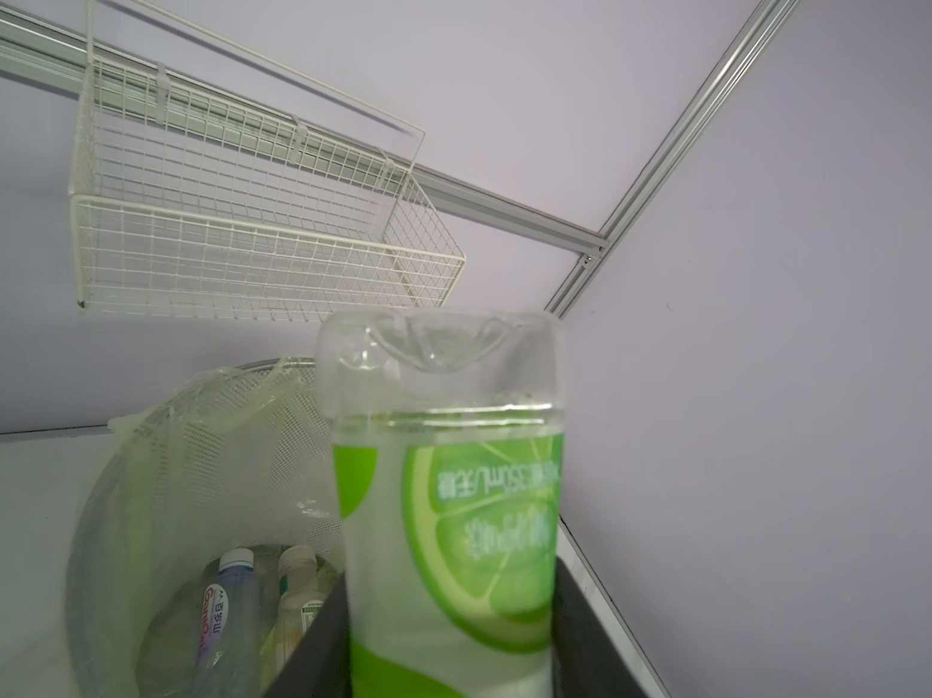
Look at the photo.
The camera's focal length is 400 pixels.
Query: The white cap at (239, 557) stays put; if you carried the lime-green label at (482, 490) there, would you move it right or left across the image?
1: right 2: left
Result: 2: left
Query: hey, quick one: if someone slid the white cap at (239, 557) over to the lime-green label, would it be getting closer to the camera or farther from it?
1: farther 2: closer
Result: 2: closer
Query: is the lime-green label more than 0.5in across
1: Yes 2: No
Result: 1: Yes
